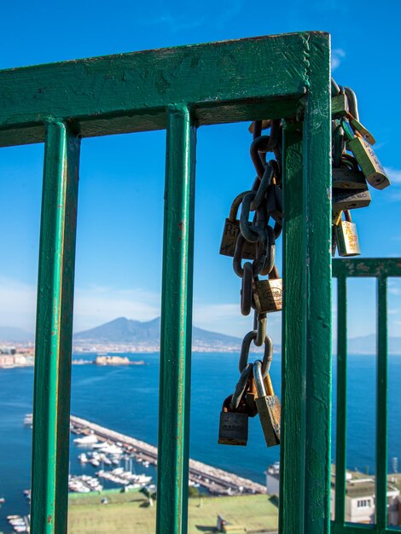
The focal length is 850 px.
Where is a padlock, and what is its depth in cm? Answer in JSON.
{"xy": [267, 407], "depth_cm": 73.1}
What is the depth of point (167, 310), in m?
0.712
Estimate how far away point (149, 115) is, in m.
0.719
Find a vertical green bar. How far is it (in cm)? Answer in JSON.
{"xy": [293, 341], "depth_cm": 72.4}
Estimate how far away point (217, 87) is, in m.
0.715
